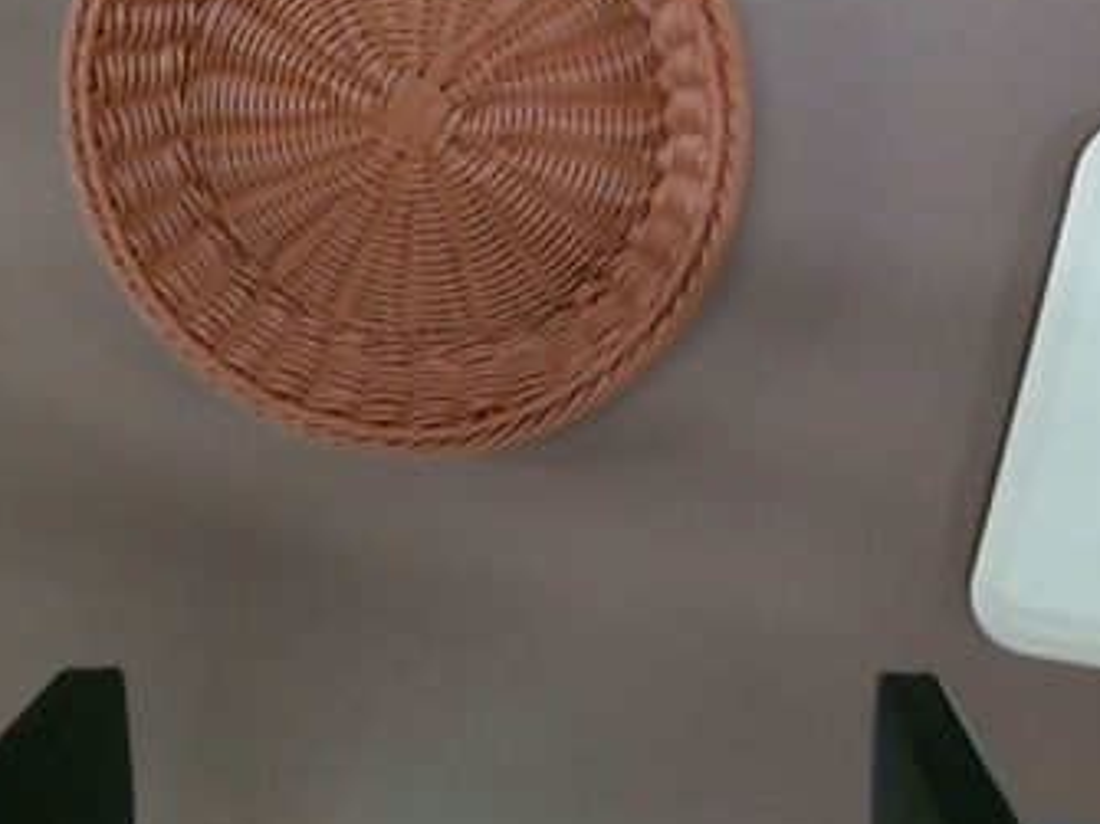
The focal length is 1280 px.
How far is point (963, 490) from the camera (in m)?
0.60
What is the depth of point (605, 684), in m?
0.64
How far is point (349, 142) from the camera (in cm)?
57.9
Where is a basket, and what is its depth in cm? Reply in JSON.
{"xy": [412, 109], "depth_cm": 57.2}
